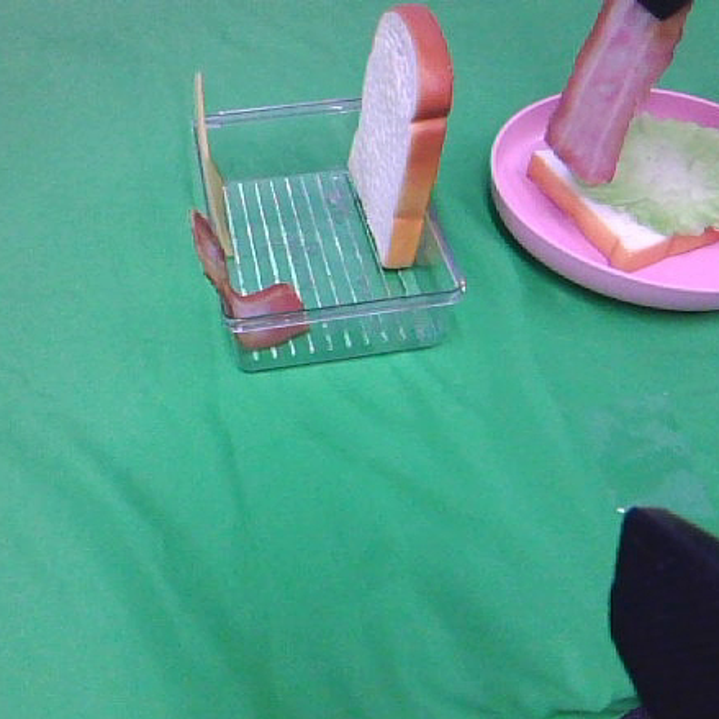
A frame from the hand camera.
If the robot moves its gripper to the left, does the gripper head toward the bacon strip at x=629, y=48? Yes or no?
No
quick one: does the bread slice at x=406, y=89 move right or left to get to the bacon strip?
Right
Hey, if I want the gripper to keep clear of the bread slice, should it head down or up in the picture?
Down
